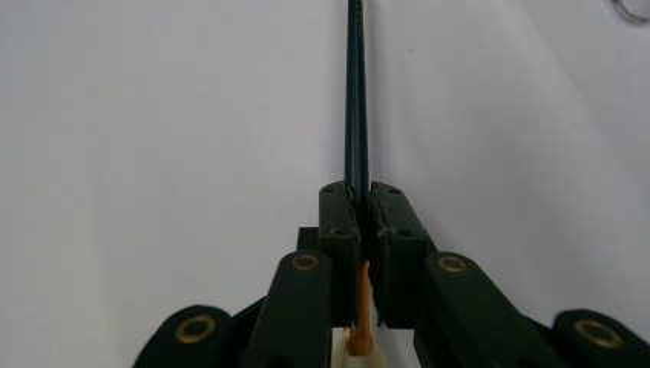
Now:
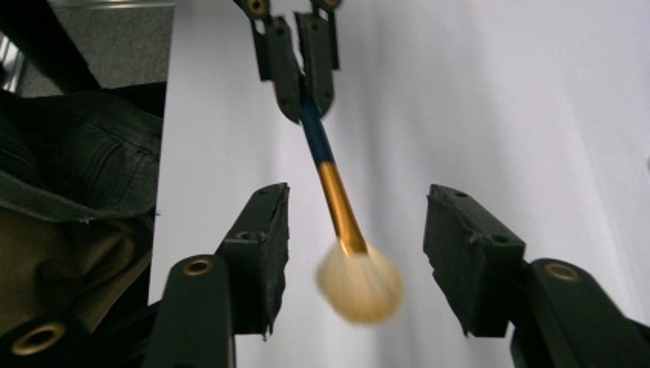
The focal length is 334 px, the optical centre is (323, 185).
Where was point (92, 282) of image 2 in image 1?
out of view
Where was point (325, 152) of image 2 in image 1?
moved
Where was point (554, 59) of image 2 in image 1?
out of view
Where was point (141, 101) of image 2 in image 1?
out of view
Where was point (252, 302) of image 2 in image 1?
on the gripper
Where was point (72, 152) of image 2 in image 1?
out of view
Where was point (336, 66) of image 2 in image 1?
moved
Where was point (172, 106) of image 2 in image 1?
out of view
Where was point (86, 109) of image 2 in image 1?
out of view
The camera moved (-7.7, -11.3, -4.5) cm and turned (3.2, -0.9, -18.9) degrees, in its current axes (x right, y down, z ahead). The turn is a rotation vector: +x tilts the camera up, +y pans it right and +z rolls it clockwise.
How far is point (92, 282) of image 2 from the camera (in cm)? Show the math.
Same point in image 1: out of view, so can't triangulate
Estimated depth ≈ 29.3 cm
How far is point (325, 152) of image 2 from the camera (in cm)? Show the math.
Same point in image 1: it moved, so can't triangulate
Estimated depth ≈ 12.9 cm
